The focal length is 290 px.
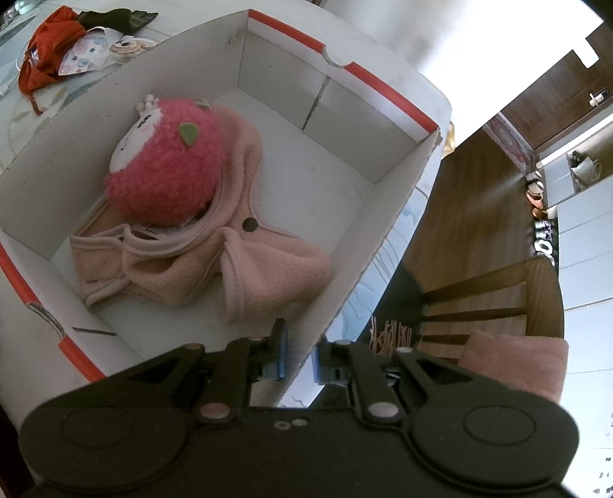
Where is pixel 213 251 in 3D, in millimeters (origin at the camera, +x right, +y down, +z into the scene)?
(-59, -8, 184)

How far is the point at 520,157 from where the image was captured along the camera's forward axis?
1826 mm

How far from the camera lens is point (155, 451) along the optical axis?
41mm

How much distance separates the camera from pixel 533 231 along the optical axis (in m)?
1.61

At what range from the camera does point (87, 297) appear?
0.549 feet

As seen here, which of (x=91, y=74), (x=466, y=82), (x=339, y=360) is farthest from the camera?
(x=466, y=82)

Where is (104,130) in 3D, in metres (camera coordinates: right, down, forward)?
(-0.138, -0.093, 0.148)

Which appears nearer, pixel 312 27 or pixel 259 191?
pixel 259 191

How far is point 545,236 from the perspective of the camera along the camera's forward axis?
1487mm

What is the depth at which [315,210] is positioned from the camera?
0.24 meters

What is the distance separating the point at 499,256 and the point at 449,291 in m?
1.15

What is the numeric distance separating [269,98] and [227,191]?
0.13 m

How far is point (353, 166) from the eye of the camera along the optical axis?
0.877 ft

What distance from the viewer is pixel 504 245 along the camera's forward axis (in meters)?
1.43

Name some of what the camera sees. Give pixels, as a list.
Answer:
- pink plush toy [165, 172]
- pink fleece garment [238, 264]

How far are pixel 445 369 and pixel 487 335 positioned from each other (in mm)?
416

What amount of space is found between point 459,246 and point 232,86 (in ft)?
4.48

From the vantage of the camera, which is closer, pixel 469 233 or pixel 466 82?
pixel 466 82
